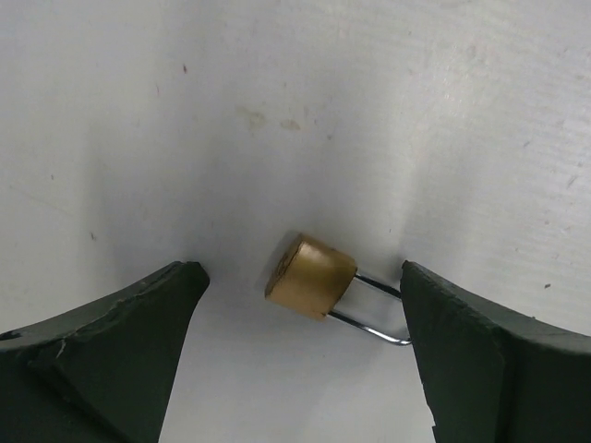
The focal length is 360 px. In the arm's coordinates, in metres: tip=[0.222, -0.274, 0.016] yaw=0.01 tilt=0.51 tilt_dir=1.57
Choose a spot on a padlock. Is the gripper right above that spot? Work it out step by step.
Padlock: pixel (312, 276)
Where the gripper would land: (296, 268)
Error right in the image ≈ 0.007 m
Error up in the image ≈ 0.003 m
Image right, in the arm's axes = (cos(yaw), sin(yaw)) = (cos(0.01), sin(0.01)) = (1.000, 0.010)
Image up, in the arm's axes = (-sin(yaw), cos(yaw)) = (-0.010, 1.000)
Move = error right × image right + error up × image up = 0.007 × (1.000, 0.010) + 0.003 × (-0.010, 1.000) = (0.007, 0.003) m
New position = tip + move = (0.222, -0.274) + (0.007, 0.003) = (0.229, -0.271) m
Distance to move = √(0.007² + 0.003²) = 0.008 m
Lined up (within 0.02 m)? 0.008 < 0.02, so yes
